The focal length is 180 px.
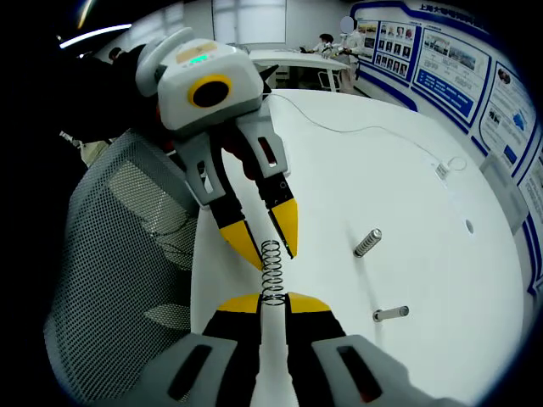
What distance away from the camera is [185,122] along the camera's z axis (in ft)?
0.338

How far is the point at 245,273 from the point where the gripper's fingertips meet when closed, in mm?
94

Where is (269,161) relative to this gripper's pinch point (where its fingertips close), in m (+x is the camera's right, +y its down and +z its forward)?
(-0.008, -0.100, 0.014)

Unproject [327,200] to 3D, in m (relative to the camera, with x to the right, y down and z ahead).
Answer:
(0.084, -0.014, 0.275)

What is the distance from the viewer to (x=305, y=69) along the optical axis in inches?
83.96

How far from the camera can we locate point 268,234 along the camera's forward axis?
241mm

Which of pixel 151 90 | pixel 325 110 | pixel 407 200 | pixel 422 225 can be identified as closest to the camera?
pixel 151 90

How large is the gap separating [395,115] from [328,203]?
24.39 inches

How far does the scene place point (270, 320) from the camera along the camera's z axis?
0.175 meters

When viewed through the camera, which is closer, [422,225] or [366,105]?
[422,225]

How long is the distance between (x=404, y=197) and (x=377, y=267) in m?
0.170

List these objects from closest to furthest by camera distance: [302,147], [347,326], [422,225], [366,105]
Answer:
[347,326], [422,225], [302,147], [366,105]

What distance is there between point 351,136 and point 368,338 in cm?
42.8

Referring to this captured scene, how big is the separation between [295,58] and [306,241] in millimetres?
2147

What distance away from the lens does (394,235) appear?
9.33 inches

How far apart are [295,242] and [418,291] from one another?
223mm

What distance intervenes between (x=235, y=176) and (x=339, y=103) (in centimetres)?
49.7

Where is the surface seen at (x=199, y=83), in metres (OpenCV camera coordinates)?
(-0.041, -0.070, 0.075)

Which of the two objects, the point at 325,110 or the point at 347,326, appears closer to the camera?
the point at 347,326

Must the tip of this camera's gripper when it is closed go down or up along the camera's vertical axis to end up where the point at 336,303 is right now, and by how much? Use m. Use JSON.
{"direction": "down", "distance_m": 0.051}

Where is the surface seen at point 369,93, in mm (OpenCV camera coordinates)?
(1930, -2367, 2713)

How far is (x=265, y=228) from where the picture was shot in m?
0.246

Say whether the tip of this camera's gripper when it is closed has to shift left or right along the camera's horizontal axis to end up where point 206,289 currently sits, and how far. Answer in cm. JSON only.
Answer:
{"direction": "left", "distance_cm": 8.8}

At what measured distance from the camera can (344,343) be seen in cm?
4.8

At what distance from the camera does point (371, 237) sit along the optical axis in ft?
0.597

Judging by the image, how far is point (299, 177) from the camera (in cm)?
30.3

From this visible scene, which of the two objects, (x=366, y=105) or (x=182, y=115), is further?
(x=366, y=105)
